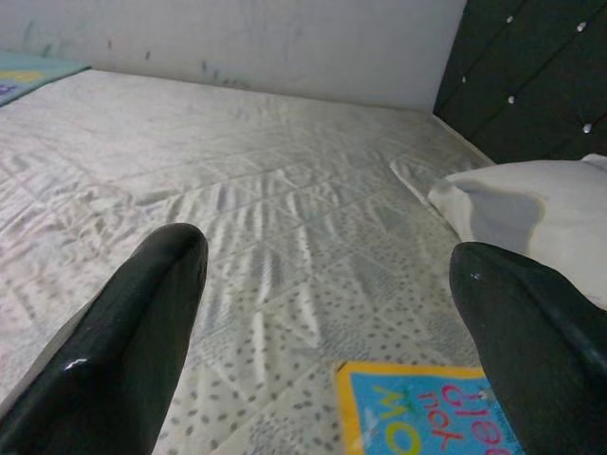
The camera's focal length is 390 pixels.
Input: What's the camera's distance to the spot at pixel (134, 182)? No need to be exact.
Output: Approx. 0.68 m.
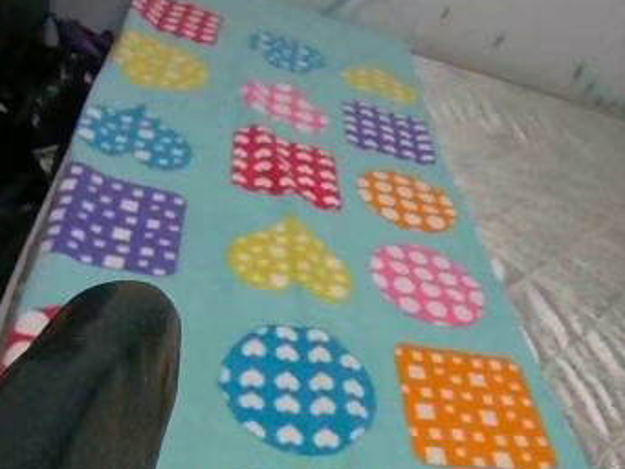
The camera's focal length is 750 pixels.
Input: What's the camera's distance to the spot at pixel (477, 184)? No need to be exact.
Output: Approx. 1.02 m.
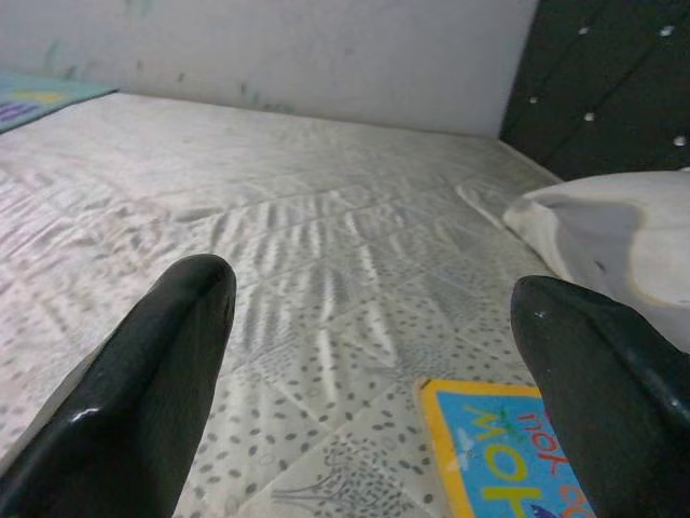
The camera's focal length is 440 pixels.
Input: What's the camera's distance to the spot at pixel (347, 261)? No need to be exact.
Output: Approx. 0.59 m.
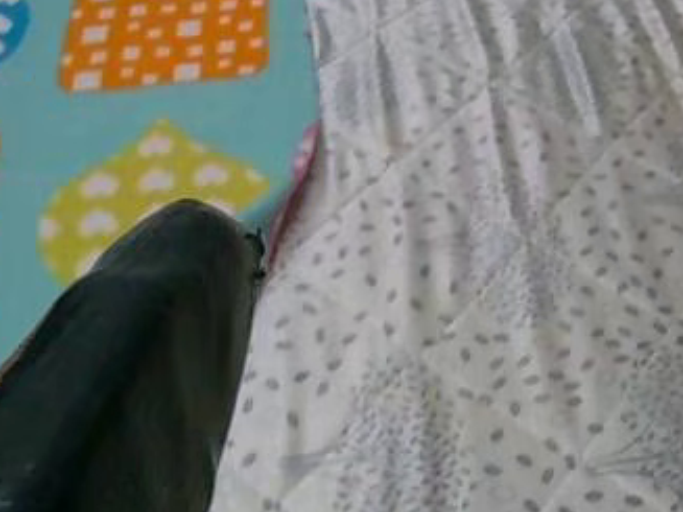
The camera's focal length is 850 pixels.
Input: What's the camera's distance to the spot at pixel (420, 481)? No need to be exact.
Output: Approx. 0.40 m.
